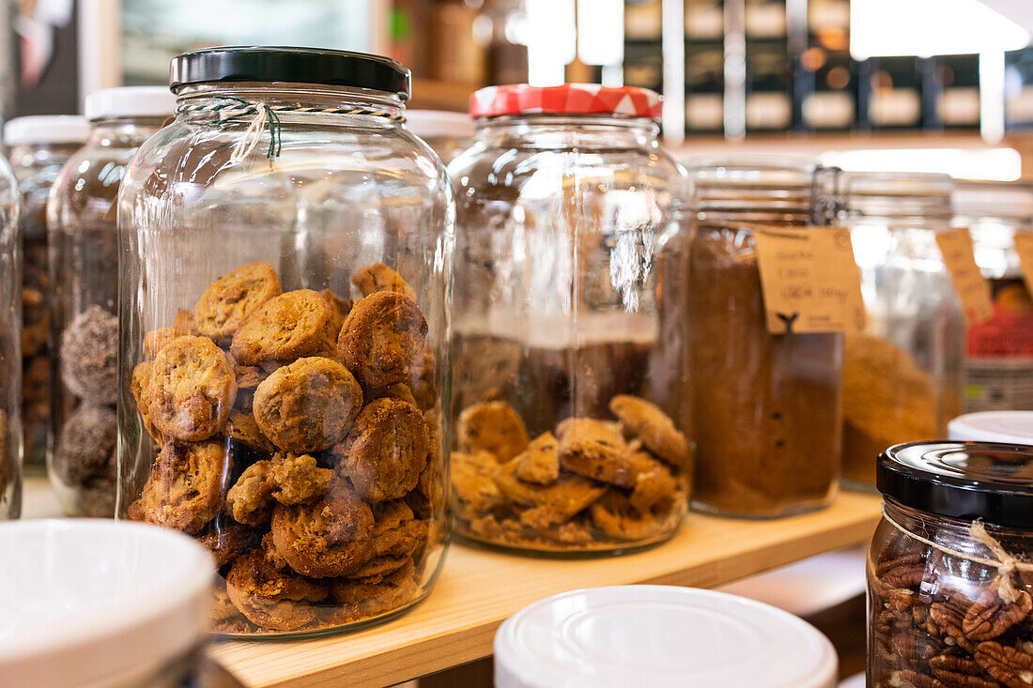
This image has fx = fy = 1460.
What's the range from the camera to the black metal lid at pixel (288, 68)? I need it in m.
0.688 meters
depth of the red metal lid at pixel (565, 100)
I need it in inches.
32.2 inches
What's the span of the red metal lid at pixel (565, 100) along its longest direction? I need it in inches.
4.3 inches
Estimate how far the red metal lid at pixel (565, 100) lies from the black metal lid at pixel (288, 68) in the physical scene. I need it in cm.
18.8 centimeters
